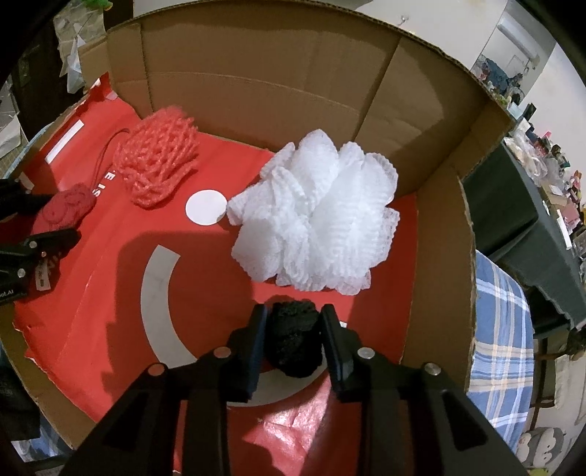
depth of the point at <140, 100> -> That's 6.3 in.
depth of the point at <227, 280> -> That's 5.4 in.
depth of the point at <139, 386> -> That's 2.0 in.
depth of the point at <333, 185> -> That's 4.0 in.
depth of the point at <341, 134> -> That's 5.9 in.
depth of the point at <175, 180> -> That's 5.5 in.
